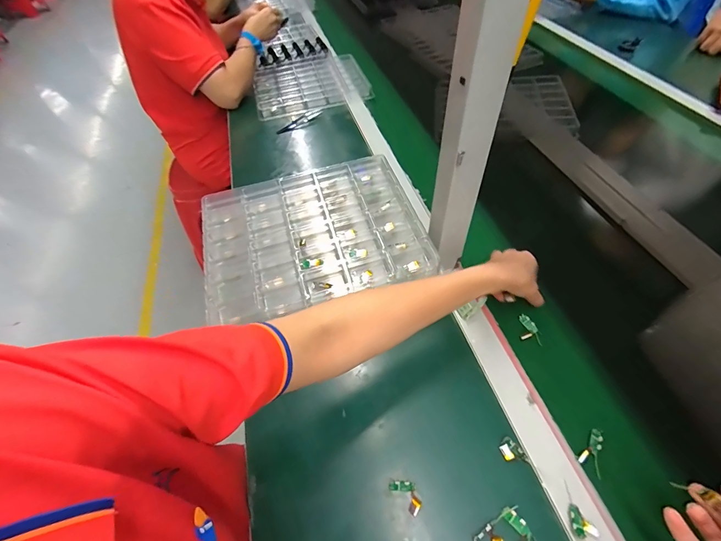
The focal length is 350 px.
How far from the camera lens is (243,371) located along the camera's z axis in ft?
0.819

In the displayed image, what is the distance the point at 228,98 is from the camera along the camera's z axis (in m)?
0.875

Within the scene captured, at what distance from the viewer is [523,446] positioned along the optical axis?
1.275ft

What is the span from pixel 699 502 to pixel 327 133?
80.7 centimetres

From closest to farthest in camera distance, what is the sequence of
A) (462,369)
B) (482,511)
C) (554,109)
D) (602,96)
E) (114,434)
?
(114,434)
(482,511)
(462,369)
(554,109)
(602,96)

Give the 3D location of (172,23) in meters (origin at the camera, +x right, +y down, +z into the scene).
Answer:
(-0.434, -0.568, 0.812)

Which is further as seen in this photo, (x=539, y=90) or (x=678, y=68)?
(x=678, y=68)

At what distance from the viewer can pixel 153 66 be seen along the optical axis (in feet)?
2.657

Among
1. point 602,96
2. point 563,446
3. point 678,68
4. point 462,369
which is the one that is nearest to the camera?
point 563,446

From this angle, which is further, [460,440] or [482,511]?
[460,440]

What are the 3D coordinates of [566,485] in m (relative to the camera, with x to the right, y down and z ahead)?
(0.213, 0.222, 0.364)

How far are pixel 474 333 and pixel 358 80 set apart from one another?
2.399ft

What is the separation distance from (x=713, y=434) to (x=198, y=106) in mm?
1137

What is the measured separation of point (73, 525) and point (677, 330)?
22.10 inches

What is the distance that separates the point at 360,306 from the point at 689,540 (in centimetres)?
32.7

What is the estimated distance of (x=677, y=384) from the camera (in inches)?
16.51

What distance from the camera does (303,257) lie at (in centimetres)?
47.1

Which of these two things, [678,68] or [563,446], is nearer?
[563,446]

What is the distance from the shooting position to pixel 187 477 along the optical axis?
260 millimetres

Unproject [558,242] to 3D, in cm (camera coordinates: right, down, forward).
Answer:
(51.3, -7.3, 91.2)

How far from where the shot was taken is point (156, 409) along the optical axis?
0.215 metres

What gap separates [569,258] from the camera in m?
0.910

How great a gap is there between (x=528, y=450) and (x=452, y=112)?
37.4 cm
